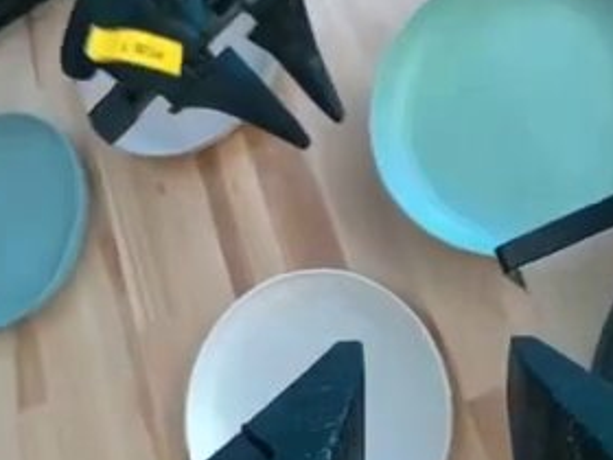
Along the camera's viewing axis, the point at (211, 69) is 0.386 meters out.
Measured from the camera, the point at (397, 49) is 0.480 meters away.
Looking at the point at (215, 136) and the point at (491, 220), the camera sits closer to the point at (491, 220).
distance from the point at (397, 49) to the point at (447, 171) is roughly 0.090 meters
The point at (447, 171) is at a depth of 0.471 meters.
The depth of the point at (563, 29) is 0.458 meters.
